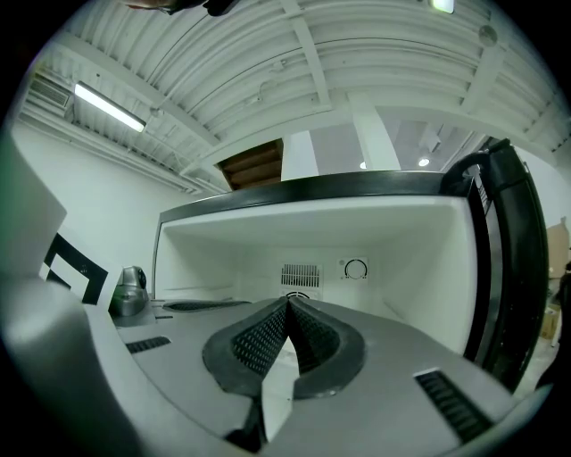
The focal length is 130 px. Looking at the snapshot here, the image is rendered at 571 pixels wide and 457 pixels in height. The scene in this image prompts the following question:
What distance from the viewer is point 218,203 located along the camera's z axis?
15.3 centimetres

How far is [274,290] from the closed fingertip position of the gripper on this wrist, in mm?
278

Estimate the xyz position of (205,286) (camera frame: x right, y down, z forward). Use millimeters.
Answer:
(-207, 142, 293)

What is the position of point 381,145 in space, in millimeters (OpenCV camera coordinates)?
(855, -784, 962)

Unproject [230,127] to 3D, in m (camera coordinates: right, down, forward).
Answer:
(-0.963, -1.736, 1.828)

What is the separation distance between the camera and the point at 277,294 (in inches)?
13.83

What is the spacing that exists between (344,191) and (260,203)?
79 millimetres

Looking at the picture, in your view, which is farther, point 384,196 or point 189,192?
point 189,192

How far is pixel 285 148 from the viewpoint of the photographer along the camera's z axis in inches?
68.02

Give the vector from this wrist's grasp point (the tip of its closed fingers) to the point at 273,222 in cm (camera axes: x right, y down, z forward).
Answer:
(-0.9, -6.2, 4.4)

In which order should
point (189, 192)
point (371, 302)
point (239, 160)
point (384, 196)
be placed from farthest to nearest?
point (189, 192), point (239, 160), point (371, 302), point (384, 196)

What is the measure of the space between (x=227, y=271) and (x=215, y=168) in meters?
2.918

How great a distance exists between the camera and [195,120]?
1608mm

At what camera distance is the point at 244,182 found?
2.821 meters

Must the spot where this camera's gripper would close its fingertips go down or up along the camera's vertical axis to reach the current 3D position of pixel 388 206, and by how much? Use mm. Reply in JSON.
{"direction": "up", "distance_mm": 72}

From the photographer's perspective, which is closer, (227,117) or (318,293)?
(318,293)

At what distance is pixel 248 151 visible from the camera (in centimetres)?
228.4

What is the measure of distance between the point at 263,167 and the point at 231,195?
8.658ft

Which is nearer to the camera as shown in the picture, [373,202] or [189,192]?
[373,202]

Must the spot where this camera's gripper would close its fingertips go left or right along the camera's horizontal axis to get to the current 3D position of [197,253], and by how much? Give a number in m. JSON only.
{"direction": "left", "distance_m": 0.204}

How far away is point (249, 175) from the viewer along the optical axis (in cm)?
265.5

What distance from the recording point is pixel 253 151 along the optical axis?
2.238 metres

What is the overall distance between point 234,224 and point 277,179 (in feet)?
8.591

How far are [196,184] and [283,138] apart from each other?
2.615 m

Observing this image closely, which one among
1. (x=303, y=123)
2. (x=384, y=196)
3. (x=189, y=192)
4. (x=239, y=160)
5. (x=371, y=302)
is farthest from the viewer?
(x=189, y=192)

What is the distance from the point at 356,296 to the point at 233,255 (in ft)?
1.167

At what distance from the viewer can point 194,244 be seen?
10.63 inches
